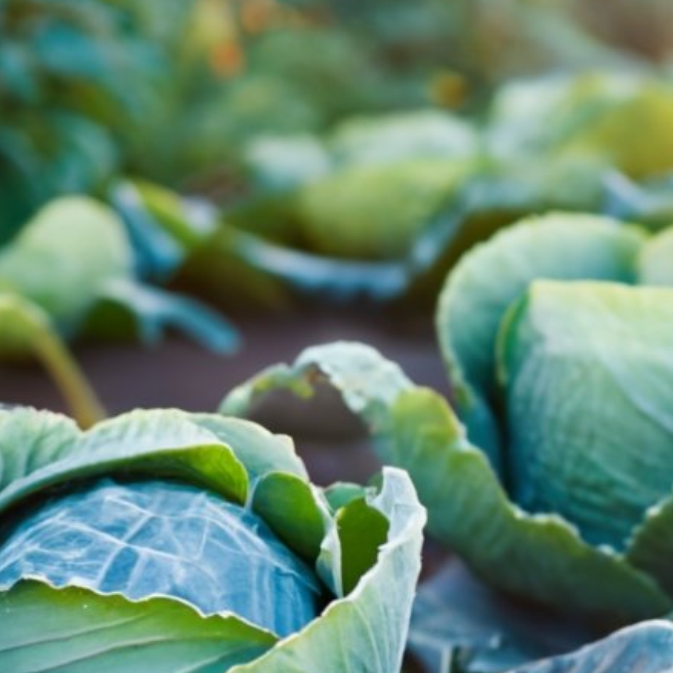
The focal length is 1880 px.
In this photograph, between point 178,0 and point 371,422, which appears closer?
point 371,422

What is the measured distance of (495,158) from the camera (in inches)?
141

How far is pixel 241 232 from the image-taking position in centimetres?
384

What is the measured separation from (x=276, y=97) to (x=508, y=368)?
137 inches

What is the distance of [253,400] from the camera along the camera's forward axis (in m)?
1.89

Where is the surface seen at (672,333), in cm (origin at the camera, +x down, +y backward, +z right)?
(0, -198, 36)

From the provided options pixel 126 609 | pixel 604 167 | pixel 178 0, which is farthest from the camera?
pixel 178 0

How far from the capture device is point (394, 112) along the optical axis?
6368 mm

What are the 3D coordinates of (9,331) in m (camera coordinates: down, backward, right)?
(-0.01, -3.09, -0.53)

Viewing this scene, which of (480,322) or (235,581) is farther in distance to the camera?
(480,322)

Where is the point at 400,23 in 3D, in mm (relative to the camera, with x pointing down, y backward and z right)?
(-1107, -6647, 228)

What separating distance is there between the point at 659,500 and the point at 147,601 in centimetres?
85

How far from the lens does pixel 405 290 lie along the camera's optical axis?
3.33m

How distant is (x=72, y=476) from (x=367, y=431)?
4.72ft

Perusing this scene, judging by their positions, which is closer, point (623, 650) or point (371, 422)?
point (623, 650)

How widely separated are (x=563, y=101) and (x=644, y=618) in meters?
2.20

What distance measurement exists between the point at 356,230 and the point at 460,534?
1722mm

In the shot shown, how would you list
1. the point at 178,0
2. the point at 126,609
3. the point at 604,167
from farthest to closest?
the point at 178,0, the point at 604,167, the point at 126,609

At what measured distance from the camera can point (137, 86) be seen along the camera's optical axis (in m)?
4.26

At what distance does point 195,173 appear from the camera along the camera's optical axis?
505 centimetres

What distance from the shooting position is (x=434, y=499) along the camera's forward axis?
6.43 feet

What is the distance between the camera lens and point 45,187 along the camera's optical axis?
3.96 metres

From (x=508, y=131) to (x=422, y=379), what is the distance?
1.05m
